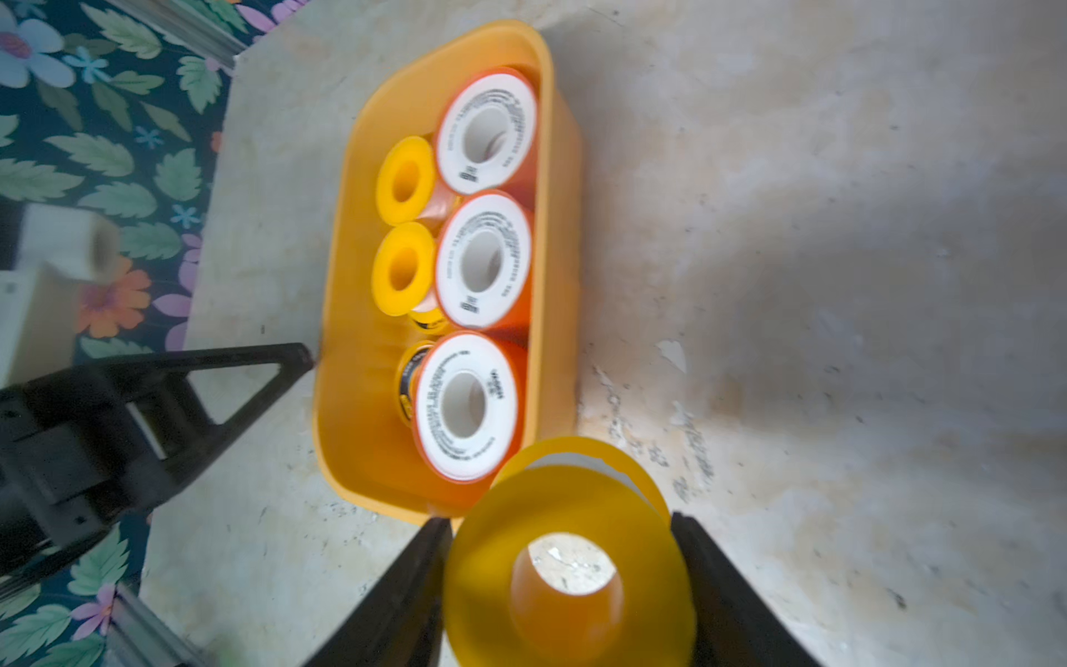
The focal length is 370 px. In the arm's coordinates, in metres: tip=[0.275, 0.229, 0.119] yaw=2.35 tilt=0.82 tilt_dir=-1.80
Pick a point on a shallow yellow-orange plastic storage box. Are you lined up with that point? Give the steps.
Shallow yellow-orange plastic storage box: at (372, 466)
Going straight down, the gripper lands at: (548, 538)
Error right in the image ≈ -0.154 m
Error up in the image ≈ -0.002 m
Image right, in the arm's axes = (cos(yaw), sin(yaw)) = (cos(2.35), sin(2.35)) = (-0.703, 0.711)
Image up, in the arm's axes = (-sin(yaw), cos(yaw)) = (-0.711, -0.703)
Move = error right · image right + error up · image up = -0.154 · (-0.703, 0.711) + (-0.002) · (-0.711, -0.703) = (0.110, -0.108) m
New position = tip + move = (0.275, 0.229) + (0.110, -0.108) = (0.385, 0.121) m
Distance to move = √(0.110² + (-0.108)²) = 0.154 m
Lined up (within 0.02 m)? 0.154 ≥ 0.02, so no
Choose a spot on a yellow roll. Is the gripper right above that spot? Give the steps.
Yellow roll: at (564, 487)
Going straight down, the gripper lands at: (548, 538)
Error right in the image ≈ 0.013 m
Error up in the image ≈ 0.015 m
Image right, in the arm's axes = (cos(yaw), sin(yaw)) = (cos(2.35), sin(2.35)) = (-0.703, 0.711)
Image up, in the arm's axes = (-sin(yaw), cos(yaw)) = (-0.711, -0.703)
Move = error right · image right + error up · image up = 0.013 · (-0.703, 0.711) + 0.015 · (-0.711, -0.703) = (-0.020, -0.001) m
New position = tip + move = (0.275, 0.229) + (-0.020, -0.001) = (0.255, 0.228) m
Distance to move = √((-0.020)² + (-0.001)²) = 0.02002 m
Lined up (within 0.02 m)? 0.02002 ≥ 0.02, so no
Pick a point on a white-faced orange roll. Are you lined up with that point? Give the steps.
White-faced orange roll: at (487, 133)
Going straight down, the gripper lands at: (548, 538)
Error right in the image ≈ -0.078 m
Error up in the image ≈ 0.178 m
Image right, in the arm's axes = (cos(yaw), sin(yaw)) = (cos(2.35), sin(2.35)) = (-0.703, 0.711)
Image up, in the arm's axes = (-sin(yaw), cos(yaw)) = (-0.711, -0.703)
Move = error right · image right + error up · image up = -0.078 · (-0.703, 0.711) + 0.178 · (-0.711, -0.703) = (-0.072, -0.181) m
New position = tip + move = (0.275, 0.229) + (-0.072, -0.181) = (0.203, 0.048) m
Distance to move = √((-0.072)² + (-0.181)²) = 0.195 m
Lined up (within 0.02 m)? 0.195 ≥ 0.02, so no
